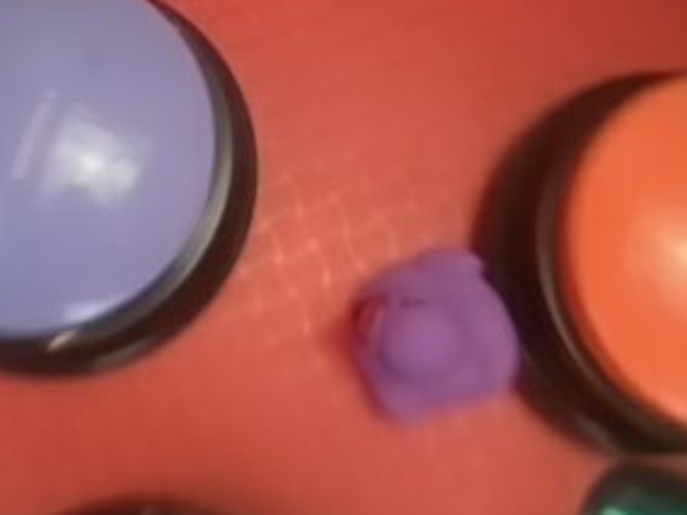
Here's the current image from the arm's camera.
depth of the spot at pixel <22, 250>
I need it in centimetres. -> roughly 13.9 centimeters
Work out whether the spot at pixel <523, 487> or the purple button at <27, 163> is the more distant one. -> the spot at pixel <523, 487>
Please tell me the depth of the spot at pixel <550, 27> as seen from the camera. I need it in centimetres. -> roughly 19.6 centimeters
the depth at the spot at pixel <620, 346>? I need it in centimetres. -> roughly 15.4 centimeters
